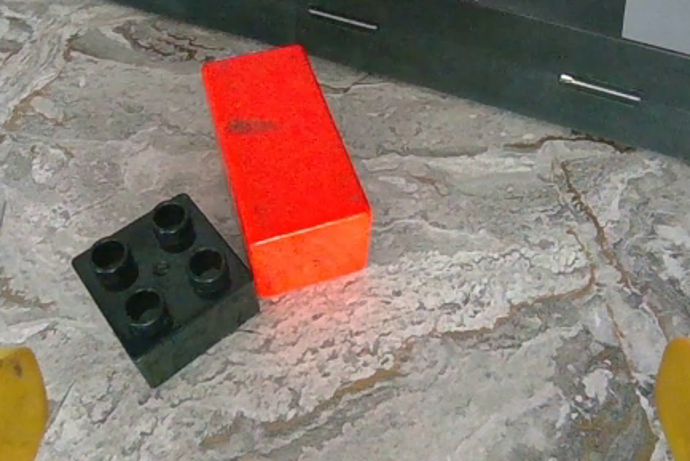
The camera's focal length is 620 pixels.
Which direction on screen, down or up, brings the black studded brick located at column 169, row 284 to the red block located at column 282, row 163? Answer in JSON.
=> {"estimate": "up"}
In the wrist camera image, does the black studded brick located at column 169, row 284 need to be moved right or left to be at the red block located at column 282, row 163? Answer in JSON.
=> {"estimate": "right"}
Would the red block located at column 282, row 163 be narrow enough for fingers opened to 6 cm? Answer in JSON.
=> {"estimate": true}
